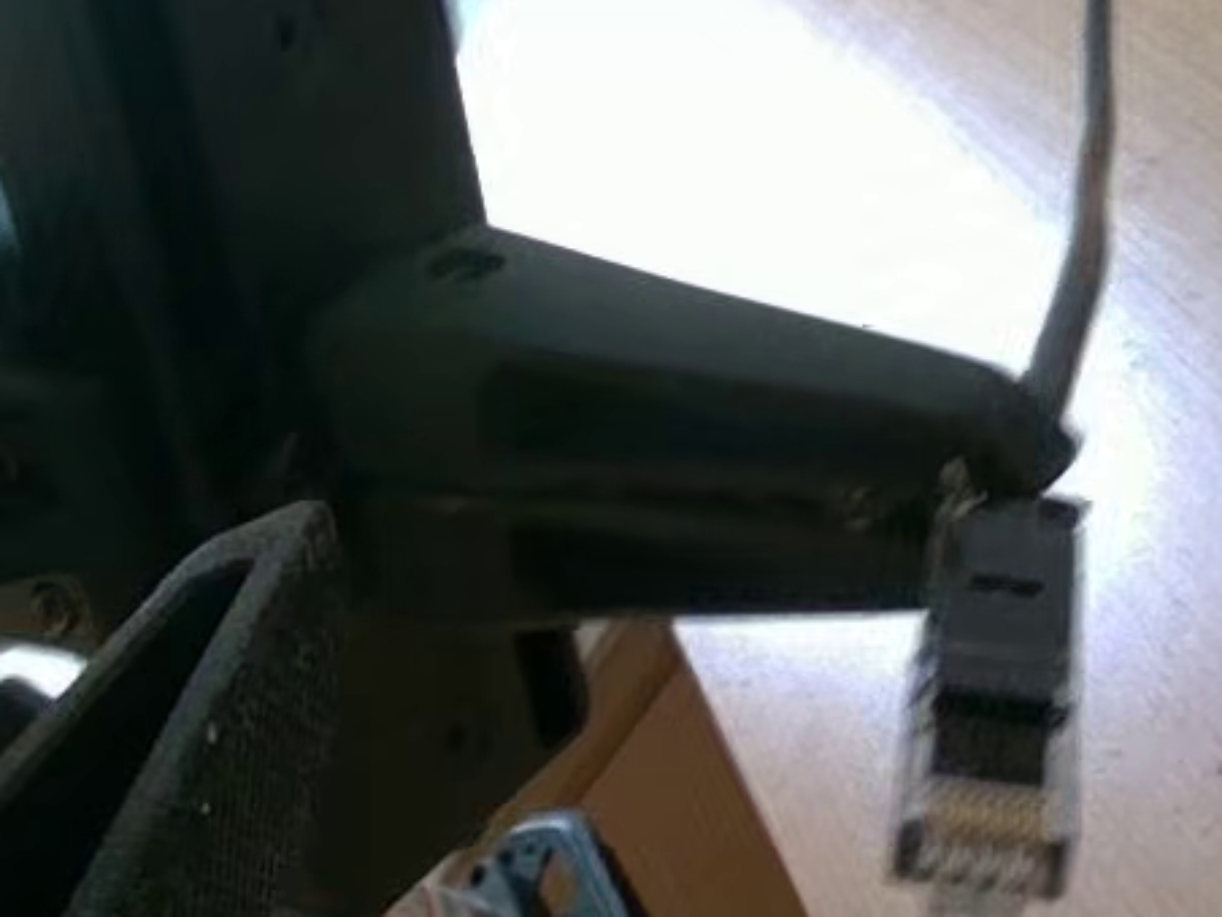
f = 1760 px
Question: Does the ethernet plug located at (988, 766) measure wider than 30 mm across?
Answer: no

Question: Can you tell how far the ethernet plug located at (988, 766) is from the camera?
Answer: It's about 122 mm away.

